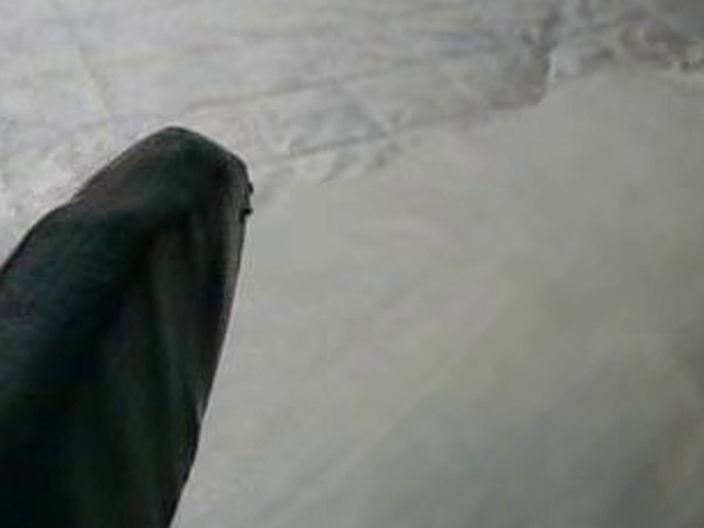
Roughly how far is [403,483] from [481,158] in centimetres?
21.1

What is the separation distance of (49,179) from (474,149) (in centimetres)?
36.3

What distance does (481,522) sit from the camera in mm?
339

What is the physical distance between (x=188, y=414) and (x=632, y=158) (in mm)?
440

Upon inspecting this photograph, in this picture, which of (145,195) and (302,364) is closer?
(145,195)

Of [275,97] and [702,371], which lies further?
[275,97]

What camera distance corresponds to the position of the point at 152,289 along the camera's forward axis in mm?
77

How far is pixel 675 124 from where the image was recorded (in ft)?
1.768

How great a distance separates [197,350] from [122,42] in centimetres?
84.6

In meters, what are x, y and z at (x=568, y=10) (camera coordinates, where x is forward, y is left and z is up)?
(0.952, -0.226, 0.265)

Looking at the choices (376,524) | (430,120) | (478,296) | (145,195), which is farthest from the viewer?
(430,120)

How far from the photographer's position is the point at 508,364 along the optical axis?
1.236 ft

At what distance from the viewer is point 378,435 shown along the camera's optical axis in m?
0.355

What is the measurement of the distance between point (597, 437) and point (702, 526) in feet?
0.165

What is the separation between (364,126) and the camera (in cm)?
78.9

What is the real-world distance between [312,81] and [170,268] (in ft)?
2.552

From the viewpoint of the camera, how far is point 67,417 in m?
0.066

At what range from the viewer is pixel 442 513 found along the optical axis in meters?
0.339

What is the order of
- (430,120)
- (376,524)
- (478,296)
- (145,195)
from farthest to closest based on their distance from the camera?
1. (430,120)
2. (478,296)
3. (376,524)
4. (145,195)

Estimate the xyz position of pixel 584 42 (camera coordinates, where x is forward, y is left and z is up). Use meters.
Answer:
(0.902, -0.230, 0.219)

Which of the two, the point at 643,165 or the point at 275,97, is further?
the point at 275,97

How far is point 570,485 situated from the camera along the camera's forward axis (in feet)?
1.148

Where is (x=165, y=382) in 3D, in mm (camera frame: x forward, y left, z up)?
(82, 15, -9)
